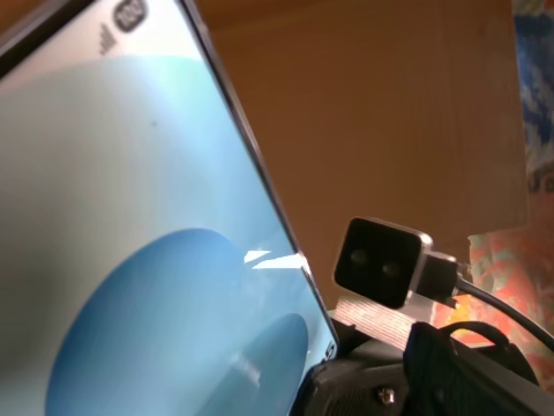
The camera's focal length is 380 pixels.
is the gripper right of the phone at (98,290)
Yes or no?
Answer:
yes
